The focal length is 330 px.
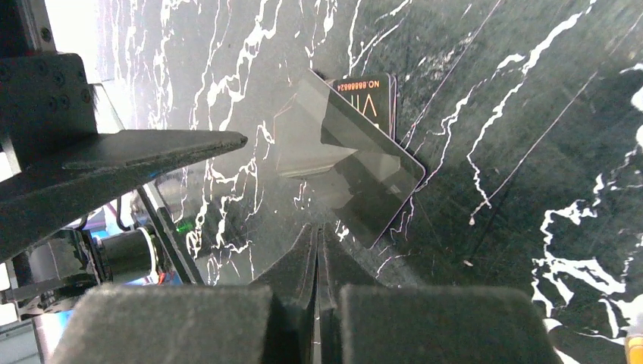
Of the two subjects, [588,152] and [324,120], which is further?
[324,120]

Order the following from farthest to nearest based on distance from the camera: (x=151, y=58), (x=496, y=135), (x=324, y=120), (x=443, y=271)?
(x=151, y=58) → (x=324, y=120) → (x=443, y=271) → (x=496, y=135)

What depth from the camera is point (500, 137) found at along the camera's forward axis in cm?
11.5

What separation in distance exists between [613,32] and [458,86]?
0.145ft

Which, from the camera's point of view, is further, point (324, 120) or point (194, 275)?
point (194, 275)

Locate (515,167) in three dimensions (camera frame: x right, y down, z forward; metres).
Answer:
(0.067, -0.006, 0.113)

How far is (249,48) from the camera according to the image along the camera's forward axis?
0.696 feet

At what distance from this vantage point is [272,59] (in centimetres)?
19.6

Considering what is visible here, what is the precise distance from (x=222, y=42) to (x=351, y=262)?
20.2cm

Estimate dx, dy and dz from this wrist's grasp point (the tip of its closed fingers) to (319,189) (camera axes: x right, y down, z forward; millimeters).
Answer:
(0, -17, 38)

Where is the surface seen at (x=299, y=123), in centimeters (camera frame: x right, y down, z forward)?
(-1.3, -3.5, 18.8)

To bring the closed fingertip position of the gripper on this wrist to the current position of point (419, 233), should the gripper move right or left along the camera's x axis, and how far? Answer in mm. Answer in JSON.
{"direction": "right", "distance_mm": 45}

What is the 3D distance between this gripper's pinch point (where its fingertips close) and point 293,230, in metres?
0.066

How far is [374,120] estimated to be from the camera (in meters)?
0.150

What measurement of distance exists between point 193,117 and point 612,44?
277 millimetres

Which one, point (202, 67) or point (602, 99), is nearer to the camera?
point (602, 99)

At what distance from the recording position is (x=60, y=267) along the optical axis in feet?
1.081

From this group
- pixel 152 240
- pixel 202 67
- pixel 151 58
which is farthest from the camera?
pixel 152 240

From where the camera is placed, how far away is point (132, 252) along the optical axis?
0.391 meters

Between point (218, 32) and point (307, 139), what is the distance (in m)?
0.117

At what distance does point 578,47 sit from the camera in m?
0.095

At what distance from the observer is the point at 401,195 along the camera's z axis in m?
0.147

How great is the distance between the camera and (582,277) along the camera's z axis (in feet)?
0.343

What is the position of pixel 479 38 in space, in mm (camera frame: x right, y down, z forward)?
(55, -51, 114)

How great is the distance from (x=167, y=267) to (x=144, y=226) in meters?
0.063

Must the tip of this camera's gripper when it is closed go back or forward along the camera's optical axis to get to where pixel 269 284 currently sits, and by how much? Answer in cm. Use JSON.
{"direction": "back", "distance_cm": 7.3}

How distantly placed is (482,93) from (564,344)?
0.300ft
